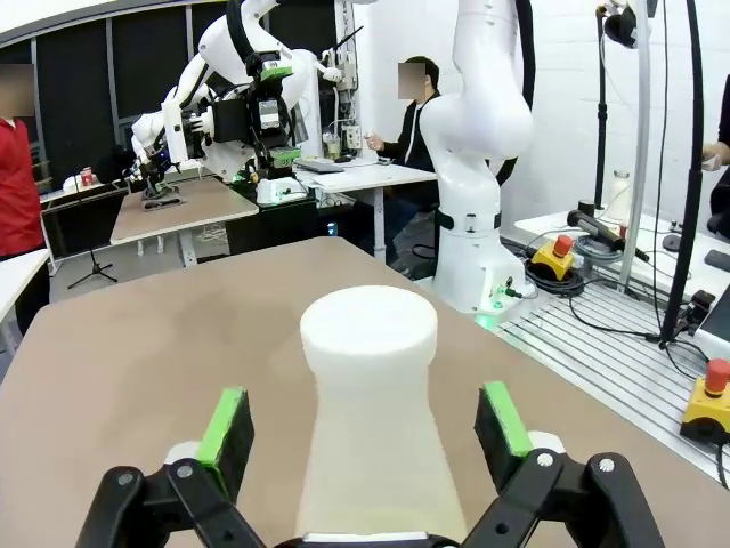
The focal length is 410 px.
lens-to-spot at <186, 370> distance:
0.409 meters.
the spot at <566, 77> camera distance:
2.313 meters.
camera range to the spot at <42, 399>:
0.351 meters.
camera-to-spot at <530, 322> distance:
0.717 meters.
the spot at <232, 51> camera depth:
0.487 meters.
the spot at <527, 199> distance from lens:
2.946 meters.
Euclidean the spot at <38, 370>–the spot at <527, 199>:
3.134 meters.
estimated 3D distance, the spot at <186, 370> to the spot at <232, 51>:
0.418 meters.
